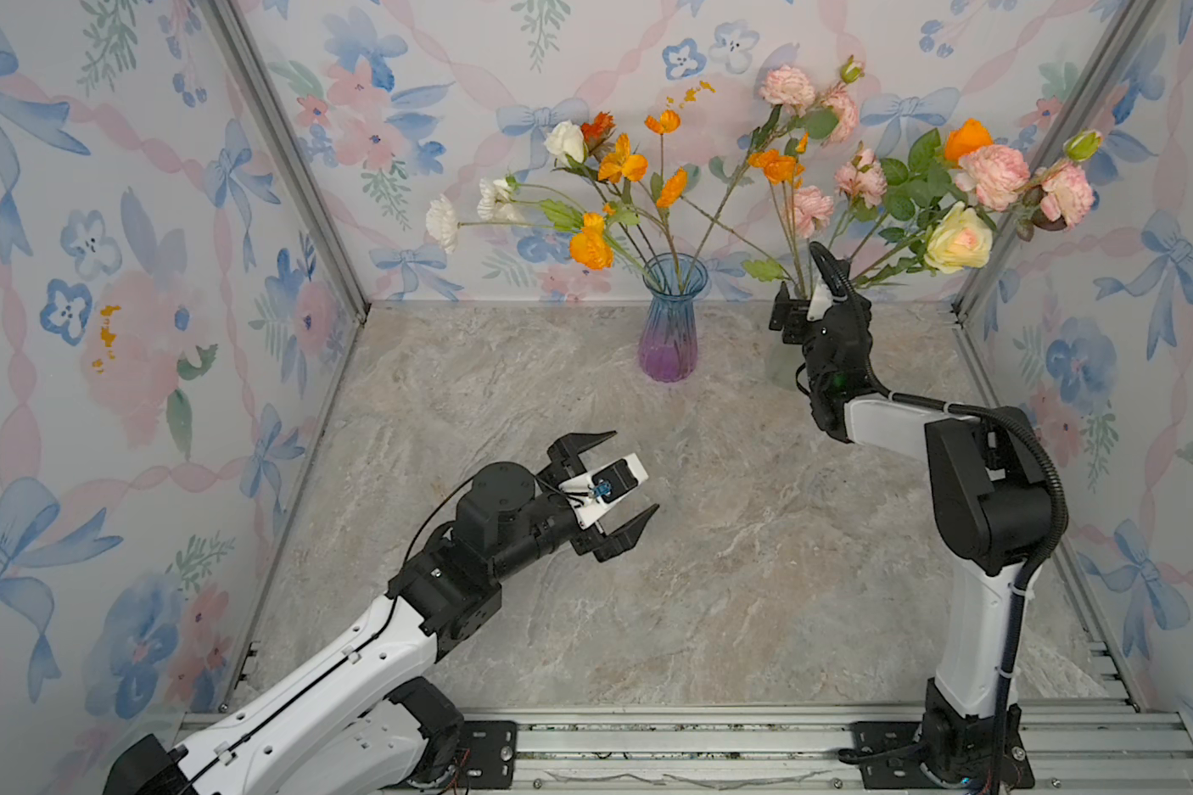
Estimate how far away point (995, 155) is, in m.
0.694
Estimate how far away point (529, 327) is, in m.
1.202
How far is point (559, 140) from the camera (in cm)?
83.5
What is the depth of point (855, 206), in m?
0.897
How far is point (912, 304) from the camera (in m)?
1.255
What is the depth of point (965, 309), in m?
1.249
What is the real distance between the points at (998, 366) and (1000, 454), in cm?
66.1
